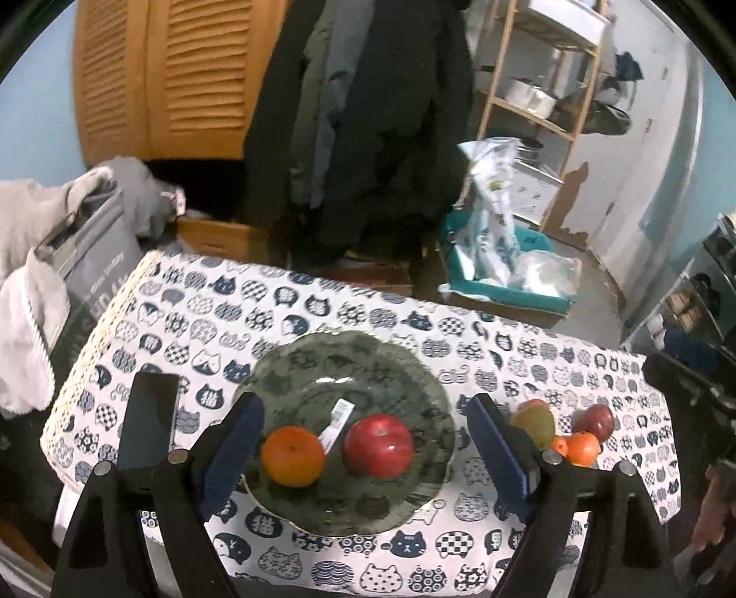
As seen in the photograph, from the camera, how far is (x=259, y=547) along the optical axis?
19.8cm

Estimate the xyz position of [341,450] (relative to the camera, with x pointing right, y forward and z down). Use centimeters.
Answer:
(-3.0, 30.8, 17.3)

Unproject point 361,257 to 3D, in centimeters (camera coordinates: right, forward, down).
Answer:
(-2.1, 91.2, -12.8)

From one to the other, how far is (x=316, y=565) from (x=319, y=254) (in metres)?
0.806

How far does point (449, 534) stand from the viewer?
0.235m

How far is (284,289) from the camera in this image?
0.432 m

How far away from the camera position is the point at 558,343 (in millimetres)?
450

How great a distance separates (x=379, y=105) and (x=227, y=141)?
388 millimetres

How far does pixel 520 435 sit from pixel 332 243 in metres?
0.582

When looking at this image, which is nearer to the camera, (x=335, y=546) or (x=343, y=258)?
(x=335, y=546)

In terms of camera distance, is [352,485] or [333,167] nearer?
[352,485]

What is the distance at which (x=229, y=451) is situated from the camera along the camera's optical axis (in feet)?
0.249

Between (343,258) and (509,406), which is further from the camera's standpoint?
(343,258)

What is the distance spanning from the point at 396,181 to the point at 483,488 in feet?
2.005

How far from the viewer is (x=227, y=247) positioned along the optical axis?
0.818 meters

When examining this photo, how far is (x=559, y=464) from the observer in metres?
0.063

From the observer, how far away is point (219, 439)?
0.075m

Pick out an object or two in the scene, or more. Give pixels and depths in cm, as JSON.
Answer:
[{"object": "phone", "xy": [149, 424], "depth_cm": 26.0}, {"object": "plate", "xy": [405, 371], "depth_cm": 36.0}]
